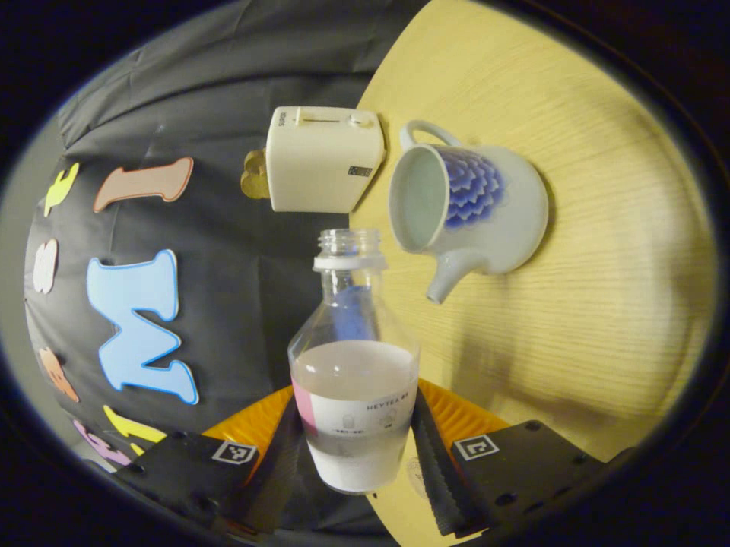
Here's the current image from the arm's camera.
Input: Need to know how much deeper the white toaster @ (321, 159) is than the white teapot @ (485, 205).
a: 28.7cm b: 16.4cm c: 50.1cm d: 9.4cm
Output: b: 16.4cm
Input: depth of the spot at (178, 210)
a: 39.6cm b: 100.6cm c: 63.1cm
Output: a: 39.6cm
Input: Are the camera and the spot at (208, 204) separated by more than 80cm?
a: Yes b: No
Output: b: No
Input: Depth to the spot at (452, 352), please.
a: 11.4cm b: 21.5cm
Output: b: 21.5cm
